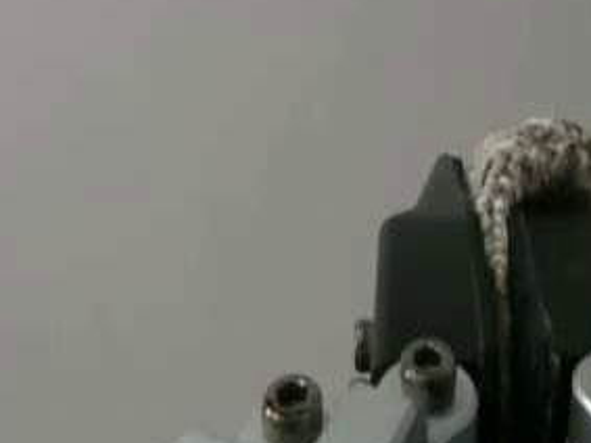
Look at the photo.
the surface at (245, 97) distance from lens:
65.9 cm.
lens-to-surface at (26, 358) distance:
72.1 cm.
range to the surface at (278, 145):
65.4 cm.
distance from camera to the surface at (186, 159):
67.6 cm.
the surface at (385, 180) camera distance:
63.1 cm.
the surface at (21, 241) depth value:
71.7 cm.
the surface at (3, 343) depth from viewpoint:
72.6 cm.
